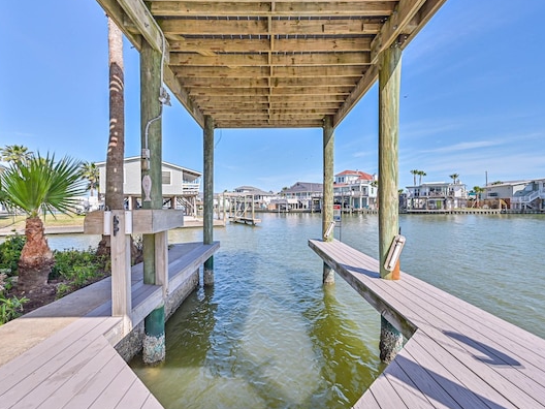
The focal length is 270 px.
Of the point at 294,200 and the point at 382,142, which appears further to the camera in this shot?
the point at 294,200

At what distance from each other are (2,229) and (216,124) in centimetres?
1654

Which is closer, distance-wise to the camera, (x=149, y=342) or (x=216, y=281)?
(x=149, y=342)

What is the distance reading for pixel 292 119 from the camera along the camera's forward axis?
720cm

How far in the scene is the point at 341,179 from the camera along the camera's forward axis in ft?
183

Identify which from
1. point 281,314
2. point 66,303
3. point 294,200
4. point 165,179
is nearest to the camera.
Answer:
point 66,303

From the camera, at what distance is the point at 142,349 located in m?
3.53

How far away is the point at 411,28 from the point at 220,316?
5298mm

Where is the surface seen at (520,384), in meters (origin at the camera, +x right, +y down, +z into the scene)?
(1.58, 1.15, 1.73)

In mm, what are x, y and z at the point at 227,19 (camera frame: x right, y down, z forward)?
(-584, -2395, 3480)

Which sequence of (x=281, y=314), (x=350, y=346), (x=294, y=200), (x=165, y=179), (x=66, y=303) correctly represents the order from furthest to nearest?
1. (x=294, y=200)
2. (x=165, y=179)
3. (x=281, y=314)
4. (x=350, y=346)
5. (x=66, y=303)

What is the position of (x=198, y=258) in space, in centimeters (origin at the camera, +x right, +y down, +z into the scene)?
(-144, 106, 523)

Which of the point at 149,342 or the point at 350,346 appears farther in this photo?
the point at 350,346

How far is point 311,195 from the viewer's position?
188 feet

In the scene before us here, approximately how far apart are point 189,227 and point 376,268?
1696cm

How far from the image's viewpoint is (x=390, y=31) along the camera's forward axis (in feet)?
10.8

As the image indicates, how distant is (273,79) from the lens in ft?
15.9

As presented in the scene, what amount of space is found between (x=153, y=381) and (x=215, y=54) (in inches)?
174

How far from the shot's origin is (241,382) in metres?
3.16

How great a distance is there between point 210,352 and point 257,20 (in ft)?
14.9

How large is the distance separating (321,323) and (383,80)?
4007 millimetres

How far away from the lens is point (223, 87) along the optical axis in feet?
16.7

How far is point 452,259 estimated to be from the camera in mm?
10385
